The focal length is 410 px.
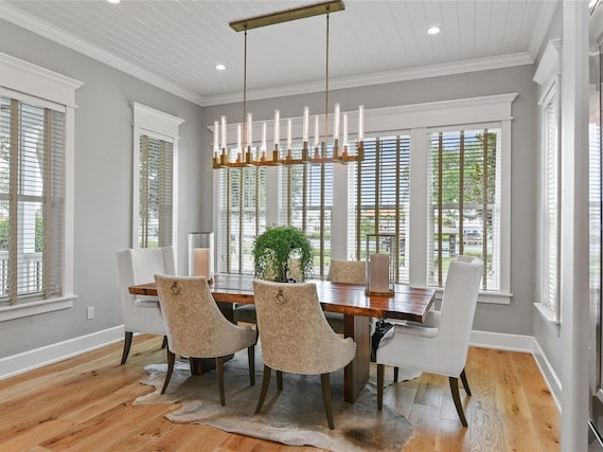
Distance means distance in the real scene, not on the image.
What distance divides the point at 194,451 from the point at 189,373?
3.94 feet

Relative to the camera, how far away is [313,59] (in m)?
4.25

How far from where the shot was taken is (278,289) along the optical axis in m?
2.35

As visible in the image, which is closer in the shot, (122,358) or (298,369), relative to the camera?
(298,369)

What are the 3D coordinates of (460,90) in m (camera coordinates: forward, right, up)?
(4.38, 1.67, 1.43)

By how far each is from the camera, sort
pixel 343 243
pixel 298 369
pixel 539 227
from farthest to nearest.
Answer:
pixel 343 243 > pixel 539 227 > pixel 298 369

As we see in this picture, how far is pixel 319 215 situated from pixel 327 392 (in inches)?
109

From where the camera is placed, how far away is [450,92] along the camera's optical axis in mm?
4412

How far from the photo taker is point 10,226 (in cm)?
324

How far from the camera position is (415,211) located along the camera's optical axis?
4512 mm

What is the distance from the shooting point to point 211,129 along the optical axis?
5457 millimetres

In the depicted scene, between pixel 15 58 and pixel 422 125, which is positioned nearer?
pixel 15 58

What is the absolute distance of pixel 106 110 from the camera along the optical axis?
162 inches

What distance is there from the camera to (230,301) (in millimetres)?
2927

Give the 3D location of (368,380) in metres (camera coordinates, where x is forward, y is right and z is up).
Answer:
(3.25, 0.52, -1.22)

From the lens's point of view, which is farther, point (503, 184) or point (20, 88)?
point (503, 184)

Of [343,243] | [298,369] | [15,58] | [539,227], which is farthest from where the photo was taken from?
[343,243]

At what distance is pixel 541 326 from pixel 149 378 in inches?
132

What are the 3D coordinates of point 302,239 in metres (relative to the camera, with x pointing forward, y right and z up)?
(3.25, 0.01, -0.11)

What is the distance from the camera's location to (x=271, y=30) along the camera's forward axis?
361cm

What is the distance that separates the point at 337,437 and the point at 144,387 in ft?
5.02

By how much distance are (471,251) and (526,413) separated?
191cm

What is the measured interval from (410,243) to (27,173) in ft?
12.3
